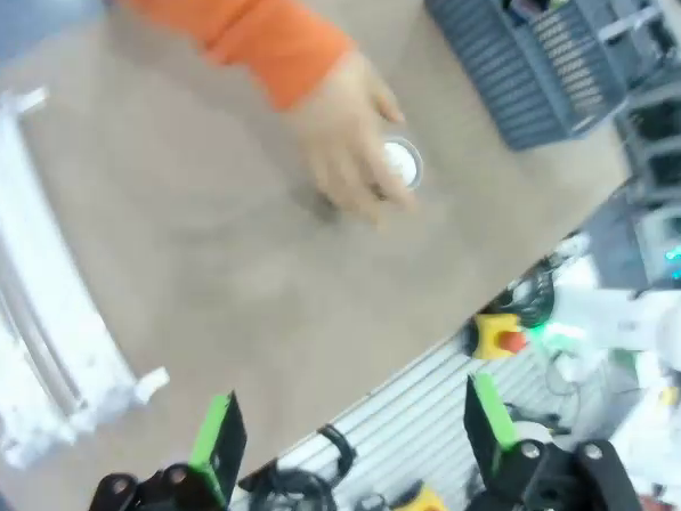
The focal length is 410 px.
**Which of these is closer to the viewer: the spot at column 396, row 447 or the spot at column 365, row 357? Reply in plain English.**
Should be the spot at column 365, row 357.

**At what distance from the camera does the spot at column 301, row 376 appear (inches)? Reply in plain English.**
Estimated at 18.5 inches.

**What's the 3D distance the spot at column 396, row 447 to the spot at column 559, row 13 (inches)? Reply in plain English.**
That's roughly 32.1 inches.

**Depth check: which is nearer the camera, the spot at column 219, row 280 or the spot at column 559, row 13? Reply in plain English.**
It looks like the spot at column 219, row 280 is nearer.

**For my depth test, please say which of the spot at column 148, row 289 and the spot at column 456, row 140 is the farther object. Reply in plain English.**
The spot at column 456, row 140 lies farther out.

